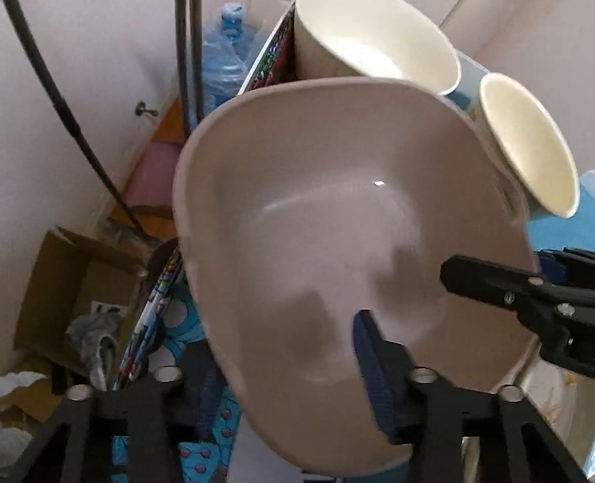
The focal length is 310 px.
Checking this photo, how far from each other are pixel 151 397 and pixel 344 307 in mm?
105

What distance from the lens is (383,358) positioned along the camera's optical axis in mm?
86

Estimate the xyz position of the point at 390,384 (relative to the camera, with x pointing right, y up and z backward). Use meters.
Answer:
(0.026, -0.039, -0.075)

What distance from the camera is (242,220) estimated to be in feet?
0.467

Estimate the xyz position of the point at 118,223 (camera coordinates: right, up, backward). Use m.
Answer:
(-0.624, 0.067, -0.935)

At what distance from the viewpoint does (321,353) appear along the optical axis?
138 millimetres

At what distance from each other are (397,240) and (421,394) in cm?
11.0

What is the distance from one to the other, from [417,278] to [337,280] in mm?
50

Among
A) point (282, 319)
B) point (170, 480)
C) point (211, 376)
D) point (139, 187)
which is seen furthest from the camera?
point (139, 187)

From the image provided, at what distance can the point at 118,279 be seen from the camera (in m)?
0.849

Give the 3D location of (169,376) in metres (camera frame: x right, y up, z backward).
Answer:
(-0.035, -0.037, -0.073)

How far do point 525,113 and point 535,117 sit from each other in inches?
0.42

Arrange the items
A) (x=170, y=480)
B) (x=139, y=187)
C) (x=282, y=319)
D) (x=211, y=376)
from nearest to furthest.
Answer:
(x=170, y=480), (x=211, y=376), (x=282, y=319), (x=139, y=187)

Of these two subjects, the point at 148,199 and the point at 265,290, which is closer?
the point at 265,290

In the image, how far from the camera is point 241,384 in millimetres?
83

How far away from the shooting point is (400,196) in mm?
170

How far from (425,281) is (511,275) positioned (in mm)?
54

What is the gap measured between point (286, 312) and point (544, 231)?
0.253m

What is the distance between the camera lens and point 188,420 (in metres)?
0.062

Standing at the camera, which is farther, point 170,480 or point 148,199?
point 148,199

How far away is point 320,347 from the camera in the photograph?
139 millimetres

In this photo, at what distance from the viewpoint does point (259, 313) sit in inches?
5.33

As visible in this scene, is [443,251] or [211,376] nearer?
[211,376]
